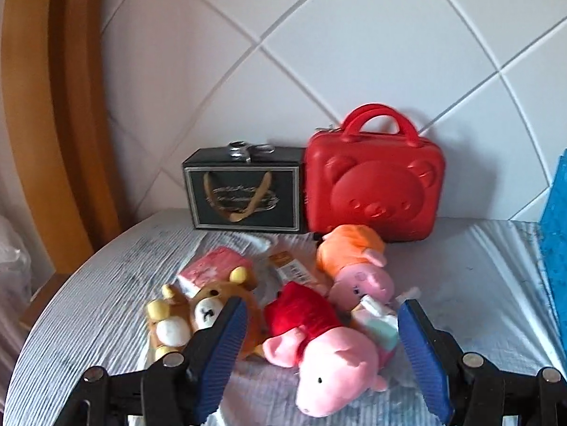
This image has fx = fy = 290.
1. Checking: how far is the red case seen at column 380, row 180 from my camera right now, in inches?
Depth: 21.8 in.
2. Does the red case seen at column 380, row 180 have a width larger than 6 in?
Yes.
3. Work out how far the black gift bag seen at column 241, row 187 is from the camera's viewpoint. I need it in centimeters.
Depth: 62.0 cm.
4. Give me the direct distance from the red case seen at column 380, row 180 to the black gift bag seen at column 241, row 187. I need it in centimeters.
The distance is about 30.0 cm.
